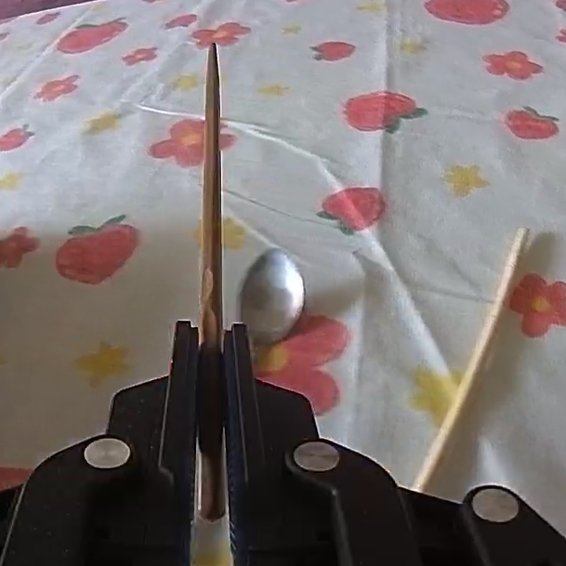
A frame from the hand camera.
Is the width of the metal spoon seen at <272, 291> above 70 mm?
no
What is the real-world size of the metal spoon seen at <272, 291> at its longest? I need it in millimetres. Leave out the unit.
44
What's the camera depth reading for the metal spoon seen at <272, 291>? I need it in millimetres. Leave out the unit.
252
